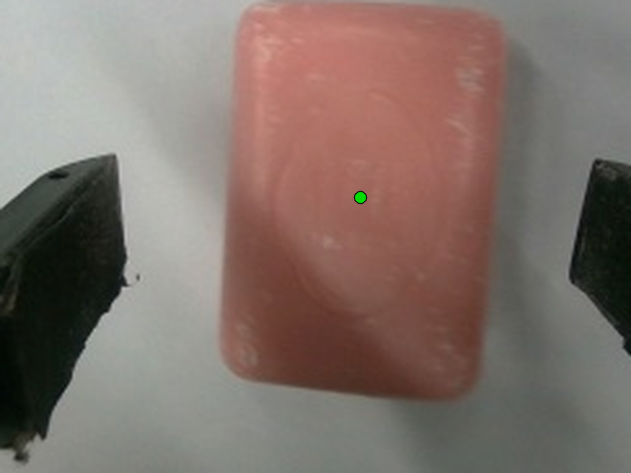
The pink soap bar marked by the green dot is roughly 5.2 centimetres across.
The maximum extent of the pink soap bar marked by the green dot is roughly 7.7 centimetres.
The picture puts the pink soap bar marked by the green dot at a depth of 10.8 centimetres.
